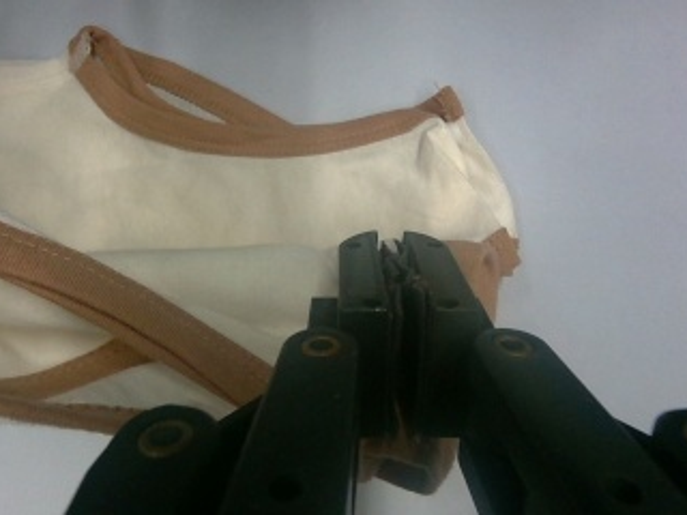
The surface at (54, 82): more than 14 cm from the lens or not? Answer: Yes.
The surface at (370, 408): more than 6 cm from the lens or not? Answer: Yes.
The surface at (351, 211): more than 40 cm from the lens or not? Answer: No.
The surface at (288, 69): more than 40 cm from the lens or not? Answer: No.
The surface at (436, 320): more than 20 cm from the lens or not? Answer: No.
